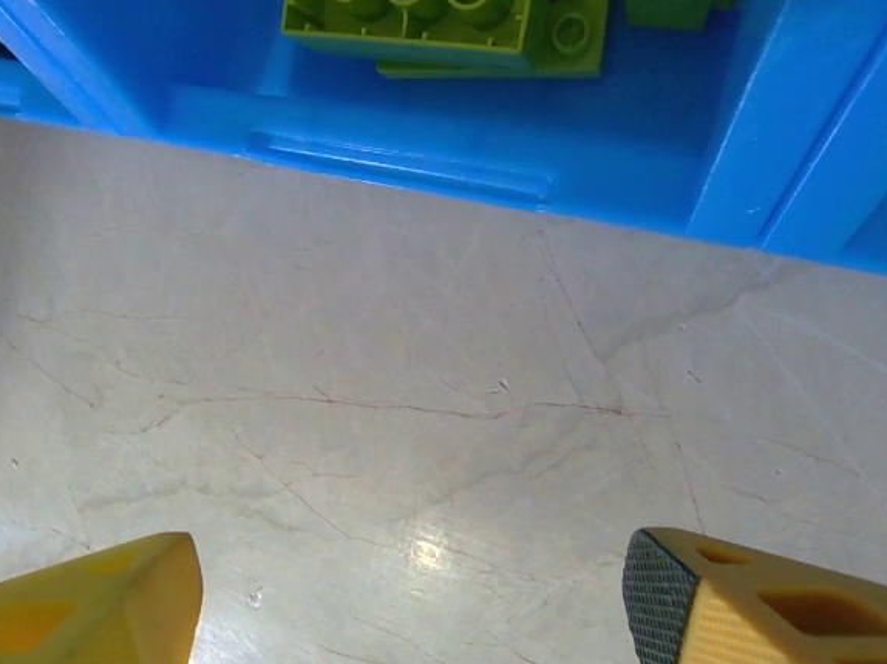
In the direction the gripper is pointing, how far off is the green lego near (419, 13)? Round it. Roughly 10cm
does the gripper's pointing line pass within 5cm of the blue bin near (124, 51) No
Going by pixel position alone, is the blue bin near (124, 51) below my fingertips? No
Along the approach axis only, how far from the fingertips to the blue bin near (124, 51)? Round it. Roughly 8cm
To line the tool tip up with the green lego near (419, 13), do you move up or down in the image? Up
